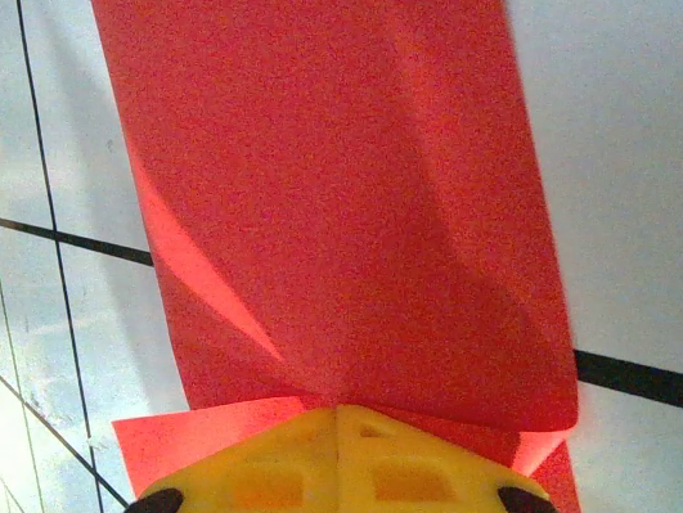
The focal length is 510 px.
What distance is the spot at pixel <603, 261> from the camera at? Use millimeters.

Approx. 59 millimeters

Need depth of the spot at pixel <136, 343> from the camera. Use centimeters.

Approx. 15.3 centimeters

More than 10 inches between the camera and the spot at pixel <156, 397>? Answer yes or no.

No

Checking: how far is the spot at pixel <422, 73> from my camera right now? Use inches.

Approx. 2.7 inches

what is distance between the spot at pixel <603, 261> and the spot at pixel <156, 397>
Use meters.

Approx. 0.133 meters

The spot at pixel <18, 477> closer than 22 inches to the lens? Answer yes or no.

Yes

